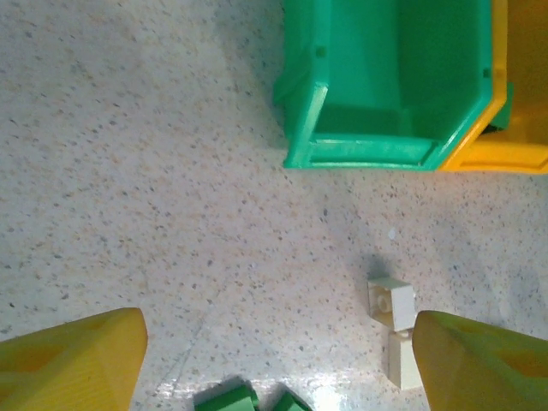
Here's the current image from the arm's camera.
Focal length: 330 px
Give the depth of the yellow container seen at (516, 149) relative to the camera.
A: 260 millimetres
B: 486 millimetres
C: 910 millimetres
A
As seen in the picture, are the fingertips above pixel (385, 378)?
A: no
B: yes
B
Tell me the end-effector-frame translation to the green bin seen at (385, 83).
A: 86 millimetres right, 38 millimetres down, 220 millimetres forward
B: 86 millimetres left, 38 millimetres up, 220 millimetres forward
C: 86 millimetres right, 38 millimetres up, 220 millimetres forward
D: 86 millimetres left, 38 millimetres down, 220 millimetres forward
C
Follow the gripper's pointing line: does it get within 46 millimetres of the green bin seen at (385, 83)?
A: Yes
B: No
B
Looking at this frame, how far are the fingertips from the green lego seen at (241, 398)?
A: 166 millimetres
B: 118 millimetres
A
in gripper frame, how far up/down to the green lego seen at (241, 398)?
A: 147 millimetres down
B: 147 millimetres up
A
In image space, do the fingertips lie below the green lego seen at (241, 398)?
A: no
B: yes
A
